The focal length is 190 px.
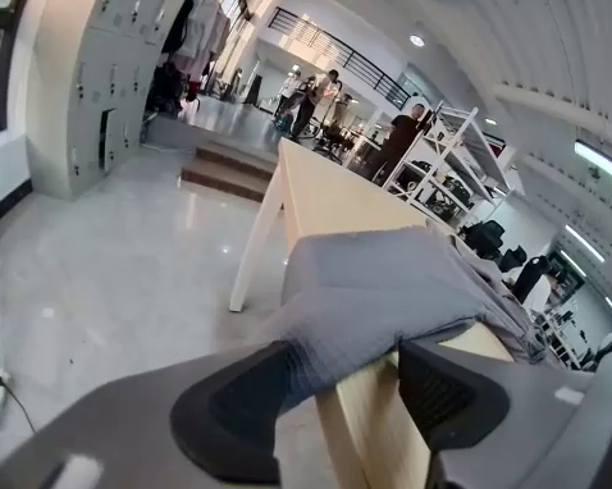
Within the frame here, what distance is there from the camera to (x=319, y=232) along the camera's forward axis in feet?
0.590

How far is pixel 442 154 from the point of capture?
1.755 metres

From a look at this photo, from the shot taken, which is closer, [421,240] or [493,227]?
[421,240]

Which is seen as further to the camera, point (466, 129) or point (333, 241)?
point (466, 129)

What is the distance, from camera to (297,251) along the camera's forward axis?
15.3 cm

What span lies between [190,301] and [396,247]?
95.3cm

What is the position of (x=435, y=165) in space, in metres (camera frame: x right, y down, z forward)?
(1.462, -0.935, 1.825)

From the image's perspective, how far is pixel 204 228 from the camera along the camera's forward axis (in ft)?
4.062

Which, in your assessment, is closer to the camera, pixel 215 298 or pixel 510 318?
pixel 510 318

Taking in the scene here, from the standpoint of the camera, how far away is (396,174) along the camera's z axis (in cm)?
244.7

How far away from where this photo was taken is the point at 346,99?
2.863 m

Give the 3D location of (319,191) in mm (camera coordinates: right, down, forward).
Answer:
(18, -77, 276)

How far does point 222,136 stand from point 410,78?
838.6 centimetres

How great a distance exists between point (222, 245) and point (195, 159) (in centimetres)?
102.9

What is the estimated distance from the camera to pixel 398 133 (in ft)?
7.892

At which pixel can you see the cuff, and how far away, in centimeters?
(368, 289), 13.3 centimeters

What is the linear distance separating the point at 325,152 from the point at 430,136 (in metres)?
2.072

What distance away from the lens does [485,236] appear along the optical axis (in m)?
2.052
